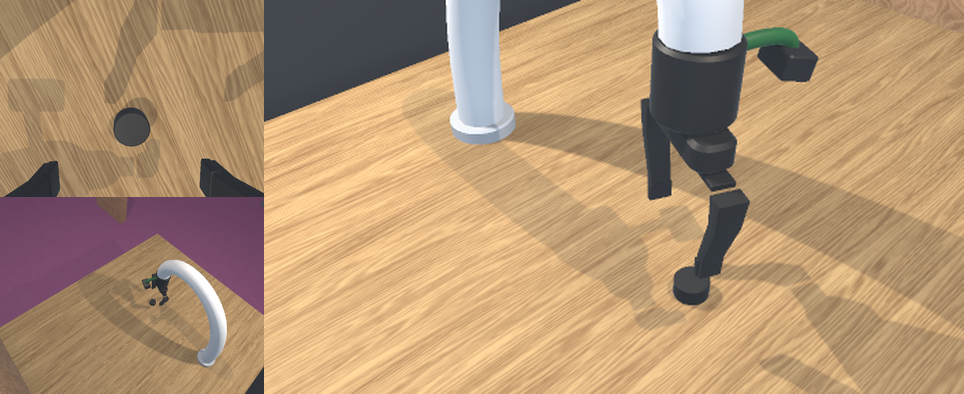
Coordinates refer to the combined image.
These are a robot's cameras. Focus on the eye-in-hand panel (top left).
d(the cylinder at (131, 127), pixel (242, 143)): 0.131 m
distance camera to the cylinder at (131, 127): 0.227 m
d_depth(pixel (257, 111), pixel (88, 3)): 0.033 m
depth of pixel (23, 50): 0.225 m
